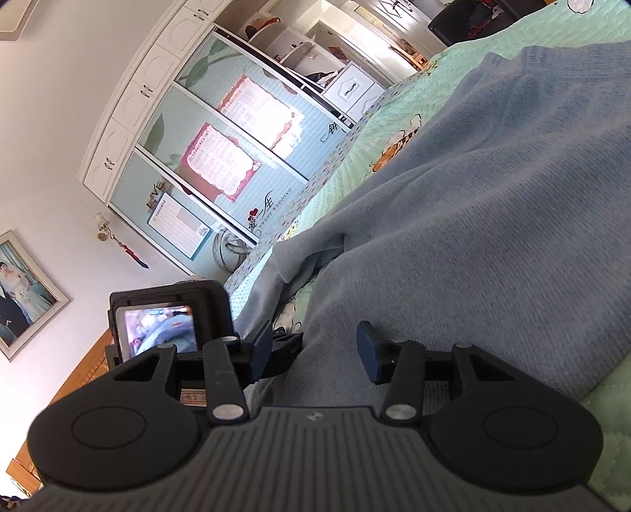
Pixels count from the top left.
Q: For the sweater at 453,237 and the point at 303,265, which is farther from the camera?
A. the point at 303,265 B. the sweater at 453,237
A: A
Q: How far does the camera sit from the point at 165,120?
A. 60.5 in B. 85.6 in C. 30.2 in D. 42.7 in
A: B
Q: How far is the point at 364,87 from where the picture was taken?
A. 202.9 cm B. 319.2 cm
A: A
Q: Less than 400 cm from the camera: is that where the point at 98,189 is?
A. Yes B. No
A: A
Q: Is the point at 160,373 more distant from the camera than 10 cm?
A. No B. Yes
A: A
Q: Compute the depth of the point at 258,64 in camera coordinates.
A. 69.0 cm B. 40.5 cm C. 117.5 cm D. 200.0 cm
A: D
